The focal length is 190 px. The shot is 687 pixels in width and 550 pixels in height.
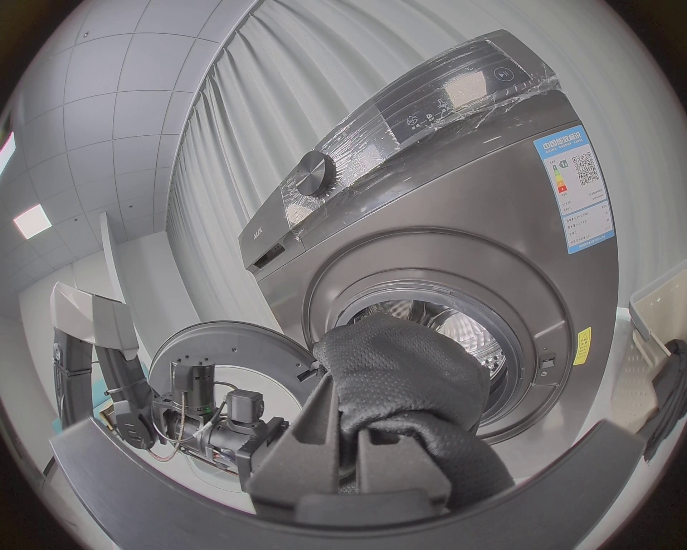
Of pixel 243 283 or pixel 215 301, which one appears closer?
pixel 243 283

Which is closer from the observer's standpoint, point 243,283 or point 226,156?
point 226,156

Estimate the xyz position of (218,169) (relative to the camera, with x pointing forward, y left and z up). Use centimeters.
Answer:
(124.1, 105.0, 87.4)

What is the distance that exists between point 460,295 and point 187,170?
285.1cm

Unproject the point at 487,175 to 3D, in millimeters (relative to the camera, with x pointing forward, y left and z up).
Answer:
(134, -133, 91)

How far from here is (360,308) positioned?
0.282 meters

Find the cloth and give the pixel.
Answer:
(407, 373)

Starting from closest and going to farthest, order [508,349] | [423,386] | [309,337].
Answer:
1. [423,386]
2. [508,349]
3. [309,337]

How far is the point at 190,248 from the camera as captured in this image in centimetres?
223.6

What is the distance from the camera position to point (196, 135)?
1.364m

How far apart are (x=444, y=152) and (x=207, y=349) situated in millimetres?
480

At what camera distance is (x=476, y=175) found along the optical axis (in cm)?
14.0

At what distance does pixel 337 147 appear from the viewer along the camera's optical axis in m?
0.205

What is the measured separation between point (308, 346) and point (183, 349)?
10.73 inches

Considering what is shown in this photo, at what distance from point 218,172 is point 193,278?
7.254 feet

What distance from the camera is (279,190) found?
0.290 m

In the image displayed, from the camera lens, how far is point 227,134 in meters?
1.063

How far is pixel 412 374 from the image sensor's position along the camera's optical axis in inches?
2.76
